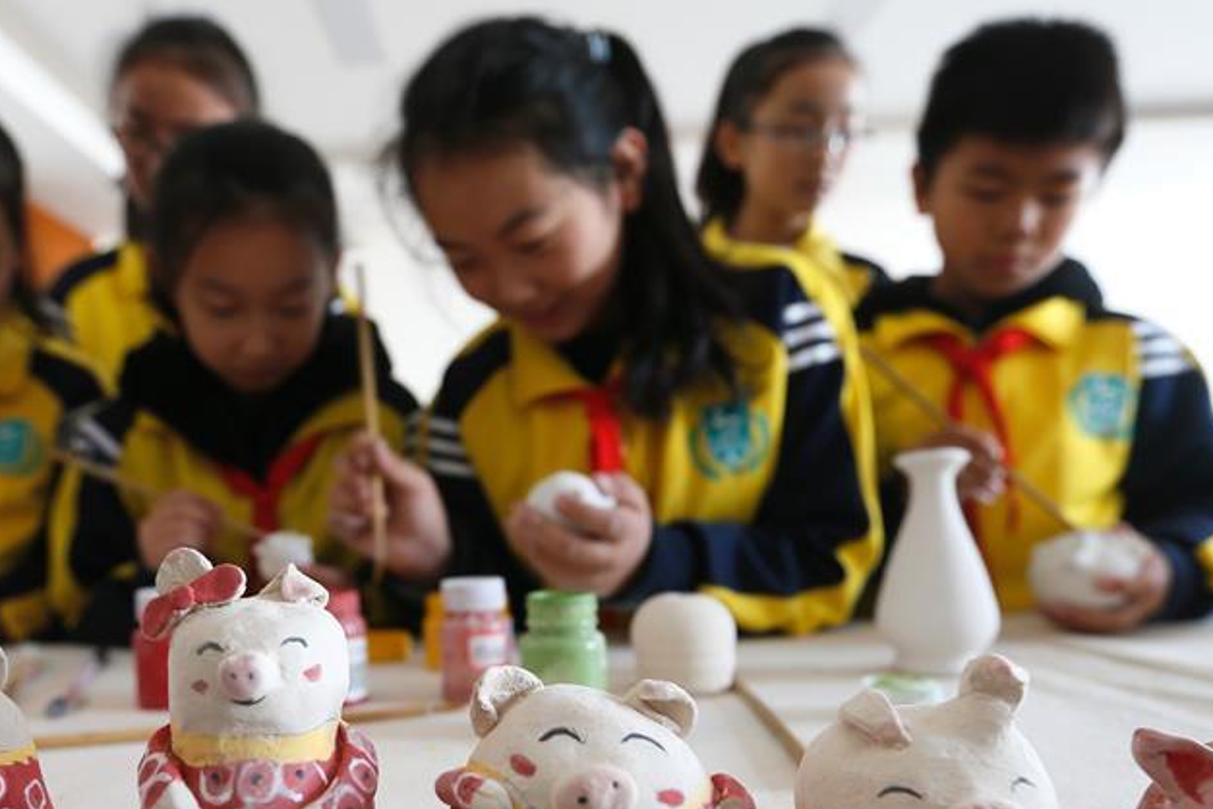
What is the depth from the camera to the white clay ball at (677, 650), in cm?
75.8
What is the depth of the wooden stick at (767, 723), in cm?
67.1
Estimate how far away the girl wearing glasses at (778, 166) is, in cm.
142.3
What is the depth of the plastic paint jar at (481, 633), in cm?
77.5
